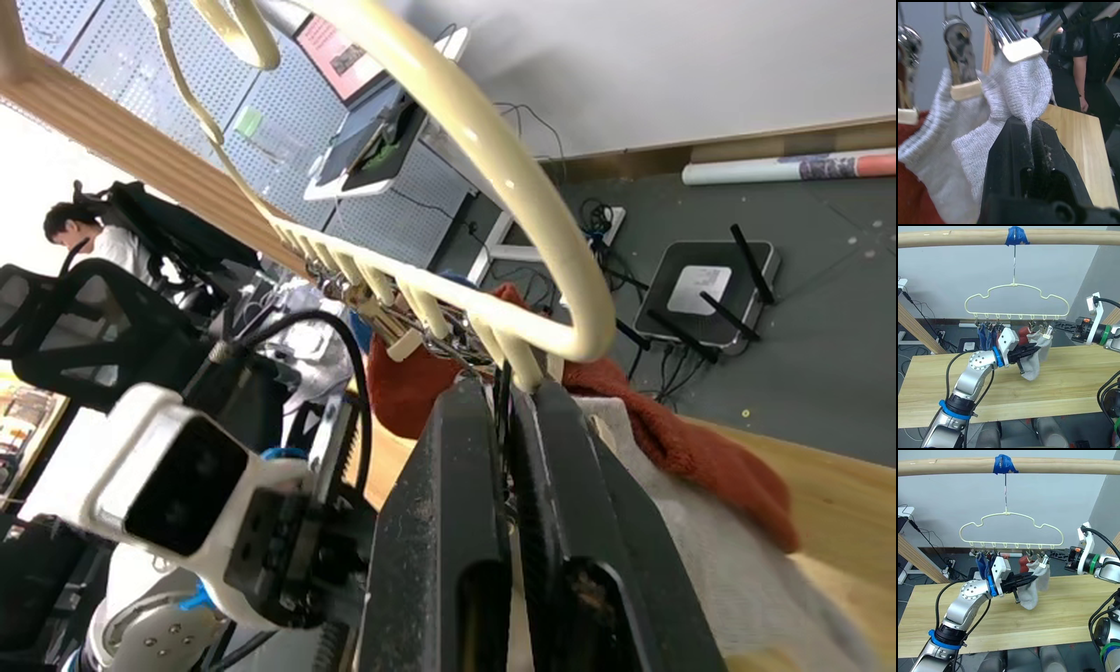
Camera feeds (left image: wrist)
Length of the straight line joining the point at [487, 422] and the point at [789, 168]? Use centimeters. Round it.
around 132 centimeters
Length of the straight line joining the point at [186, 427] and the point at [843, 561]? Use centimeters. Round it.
around 32 centimeters
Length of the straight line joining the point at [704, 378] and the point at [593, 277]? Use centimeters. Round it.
around 114 centimeters
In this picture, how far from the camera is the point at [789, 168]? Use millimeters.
around 1133 millimeters
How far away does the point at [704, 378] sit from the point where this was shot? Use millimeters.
around 1084 millimeters
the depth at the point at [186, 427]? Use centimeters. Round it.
around 17 centimeters
